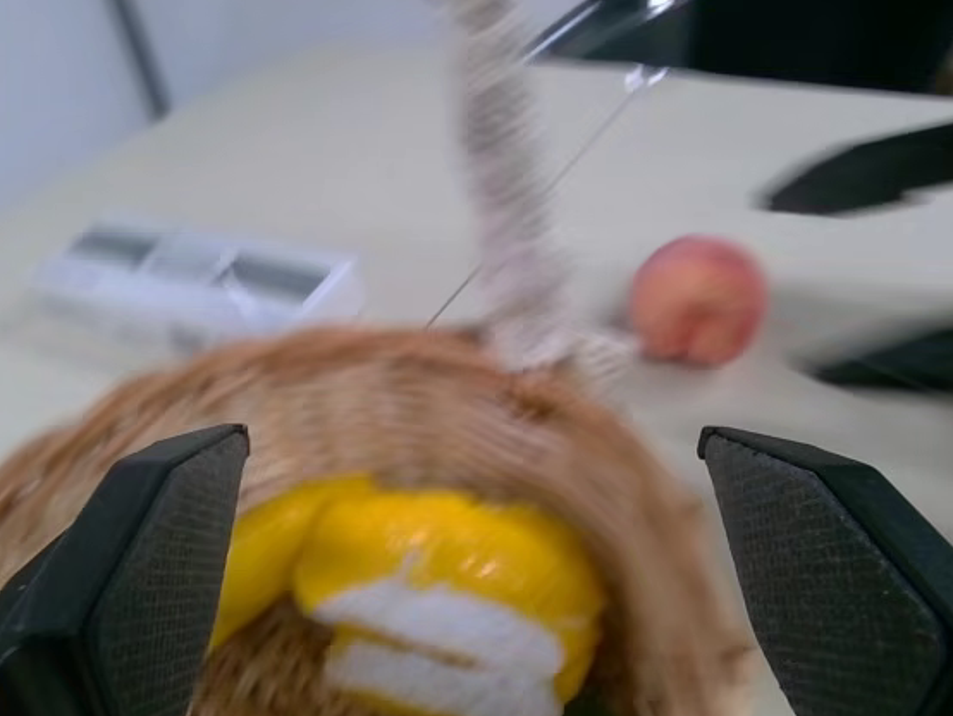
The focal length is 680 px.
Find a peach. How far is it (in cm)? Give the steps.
Pixel: (700, 290)
Edge pixels: (630, 301), (766, 301)
Span in the image = 766 - 630 = 136 px
True span ≈ 5.7 cm
Distance = focal length · true span / span in the image = 680 · 5.7 / 136 = 28.5 cm
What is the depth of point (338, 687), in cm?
22.4
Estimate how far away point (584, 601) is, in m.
0.188
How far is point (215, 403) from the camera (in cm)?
23.1
